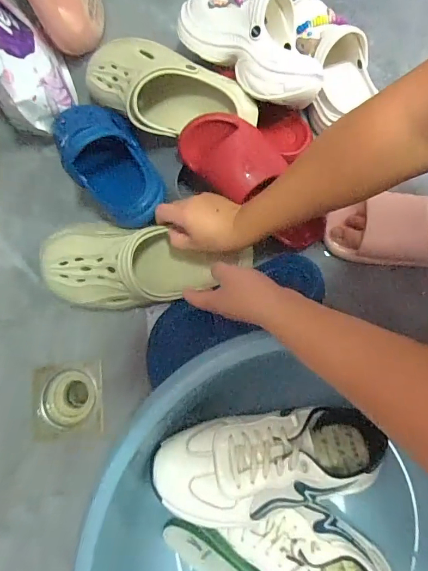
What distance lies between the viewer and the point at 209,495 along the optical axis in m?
0.470

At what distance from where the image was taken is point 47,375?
61.1 cm

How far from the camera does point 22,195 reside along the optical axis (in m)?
0.643

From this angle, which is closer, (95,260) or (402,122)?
(402,122)

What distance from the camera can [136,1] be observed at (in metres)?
0.682

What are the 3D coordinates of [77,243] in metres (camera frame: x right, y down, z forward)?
(-0.183, -0.062, 0.526)

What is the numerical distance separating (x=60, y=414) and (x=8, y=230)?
0.293 m

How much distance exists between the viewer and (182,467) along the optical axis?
47.9cm

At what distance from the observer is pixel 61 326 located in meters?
0.638

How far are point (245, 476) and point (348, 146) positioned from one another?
0.372m

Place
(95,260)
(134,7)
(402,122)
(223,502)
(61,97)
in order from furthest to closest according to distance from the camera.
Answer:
(134,7) > (61,97) > (95,260) > (223,502) > (402,122)

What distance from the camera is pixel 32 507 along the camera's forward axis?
0.583 metres

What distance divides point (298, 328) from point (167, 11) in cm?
66.2

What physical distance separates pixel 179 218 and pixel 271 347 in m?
0.184

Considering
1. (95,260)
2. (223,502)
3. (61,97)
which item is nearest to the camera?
(223,502)

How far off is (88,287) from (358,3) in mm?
703

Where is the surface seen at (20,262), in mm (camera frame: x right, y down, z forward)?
(-302, -43, 621)

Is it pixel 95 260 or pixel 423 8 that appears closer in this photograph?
pixel 95 260

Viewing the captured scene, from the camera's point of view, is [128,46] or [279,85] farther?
[128,46]

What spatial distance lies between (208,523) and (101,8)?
79.1 centimetres

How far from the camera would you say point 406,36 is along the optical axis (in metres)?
0.631

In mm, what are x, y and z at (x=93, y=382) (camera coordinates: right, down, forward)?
(-175, 134, 609)

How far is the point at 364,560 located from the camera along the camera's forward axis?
492 mm
